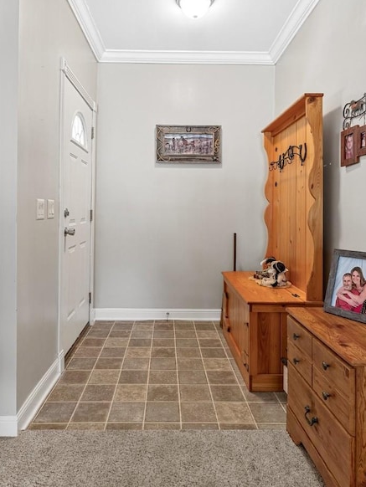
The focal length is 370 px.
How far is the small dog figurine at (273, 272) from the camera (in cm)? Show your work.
Edge pixels: (253, 276), (287, 276)
Actual span ≈ 25.6 cm
Span in the image = 287 − 253 = 34 px
Distance from the camera = focal length × actual span ÷ span in the image = 370 × 25.6 ÷ 34 = 278.6 cm
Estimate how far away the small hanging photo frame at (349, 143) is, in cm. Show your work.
Edge pixels: (349, 127), (349, 166)
Actual span ≈ 22.8 cm
Span in the image = 166 − 127 = 39 px
Distance from the camera = focal length × actual span ÷ span in the image = 370 × 22.8 ÷ 39 = 216.3 cm
